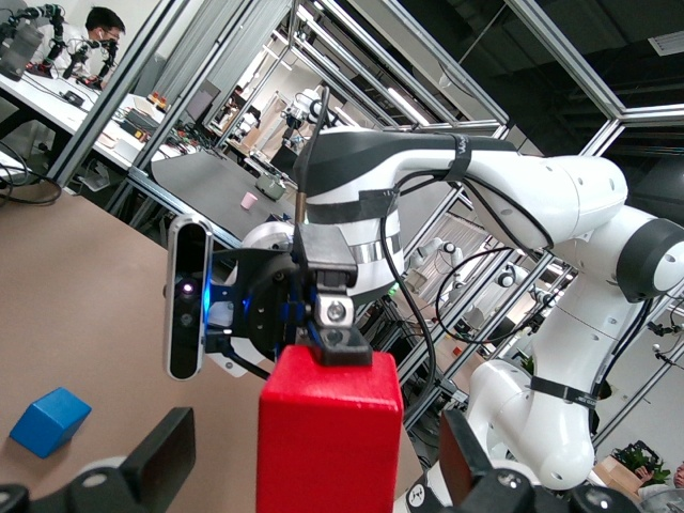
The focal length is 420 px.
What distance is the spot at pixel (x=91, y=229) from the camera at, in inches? Around 41.9 in
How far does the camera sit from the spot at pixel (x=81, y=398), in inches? Around 23.8 in
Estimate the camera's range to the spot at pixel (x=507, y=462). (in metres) Around 0.720 m
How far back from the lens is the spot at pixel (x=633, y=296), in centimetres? Around 55.0 cm
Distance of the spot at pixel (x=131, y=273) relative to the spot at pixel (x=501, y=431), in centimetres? Around 89.3 cm
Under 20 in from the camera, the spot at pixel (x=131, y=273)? No
